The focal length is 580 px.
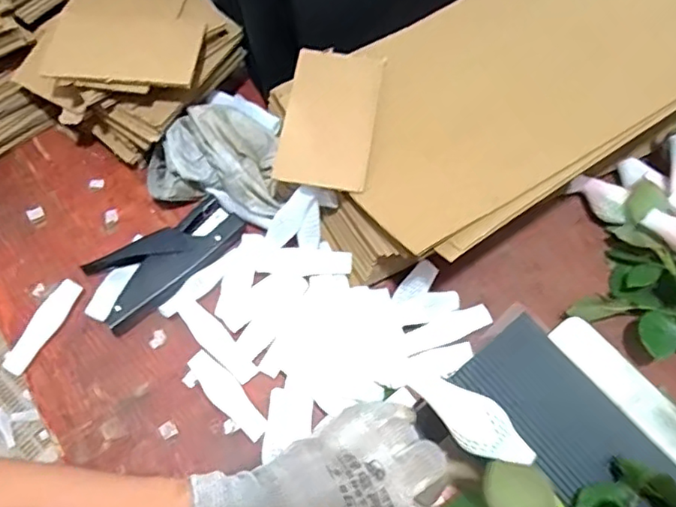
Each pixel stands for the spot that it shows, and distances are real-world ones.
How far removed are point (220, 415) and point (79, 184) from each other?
0.291 metres

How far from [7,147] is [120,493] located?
0.476 metres

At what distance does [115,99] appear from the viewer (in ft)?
1.807

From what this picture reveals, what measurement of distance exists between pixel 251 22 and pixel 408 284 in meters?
0.297

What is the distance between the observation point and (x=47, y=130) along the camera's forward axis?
640mm

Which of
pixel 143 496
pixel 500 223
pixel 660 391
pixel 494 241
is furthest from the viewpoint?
pixel 494 241

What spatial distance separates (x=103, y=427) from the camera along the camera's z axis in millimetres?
510

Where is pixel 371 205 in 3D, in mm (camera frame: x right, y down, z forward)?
(28, -41, 497)

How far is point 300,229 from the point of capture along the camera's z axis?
1.783 feet

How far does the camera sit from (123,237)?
1.919 ft

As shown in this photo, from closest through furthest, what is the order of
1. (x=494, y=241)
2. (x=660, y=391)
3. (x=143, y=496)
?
(x=143, y=496) → (x=660, y=391) → (x=494, y=241)

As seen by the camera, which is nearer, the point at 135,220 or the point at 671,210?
the point at 671,210

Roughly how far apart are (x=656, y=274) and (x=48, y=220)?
59.8 cm

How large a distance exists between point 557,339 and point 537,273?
74 mm

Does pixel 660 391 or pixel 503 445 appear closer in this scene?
pixel 503 445

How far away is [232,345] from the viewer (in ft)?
1.723

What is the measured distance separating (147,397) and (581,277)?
0.422 m

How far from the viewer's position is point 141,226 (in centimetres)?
58.9

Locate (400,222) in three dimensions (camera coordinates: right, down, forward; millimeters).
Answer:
(54, -27, 502)

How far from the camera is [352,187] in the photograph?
19.60 inches

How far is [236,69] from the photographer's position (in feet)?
2.035

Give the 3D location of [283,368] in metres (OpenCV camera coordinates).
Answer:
(-0.049, 0.103, 0.521)

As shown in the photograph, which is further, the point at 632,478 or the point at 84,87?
the point at 84,87
